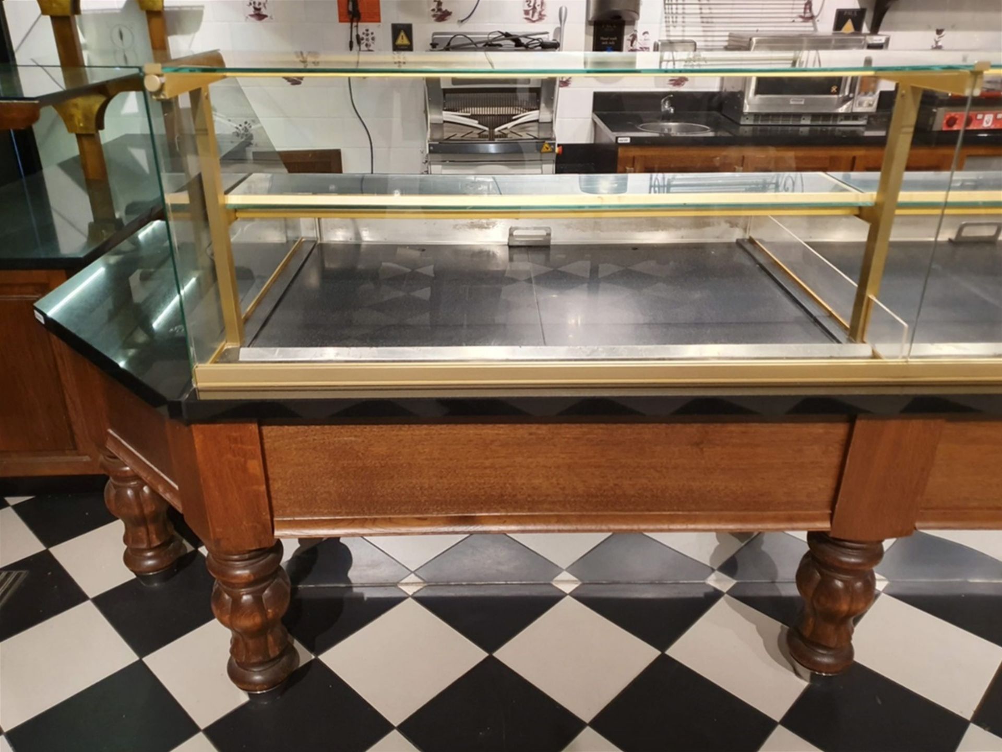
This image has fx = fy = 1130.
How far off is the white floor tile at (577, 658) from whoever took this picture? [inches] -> 95.8
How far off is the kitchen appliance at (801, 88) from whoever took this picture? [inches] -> 150.4
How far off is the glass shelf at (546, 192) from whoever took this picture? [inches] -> 83.1
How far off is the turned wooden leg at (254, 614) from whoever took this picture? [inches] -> 84.7
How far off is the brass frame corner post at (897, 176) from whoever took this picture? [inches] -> 76.5
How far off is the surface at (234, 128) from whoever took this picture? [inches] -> 78.5
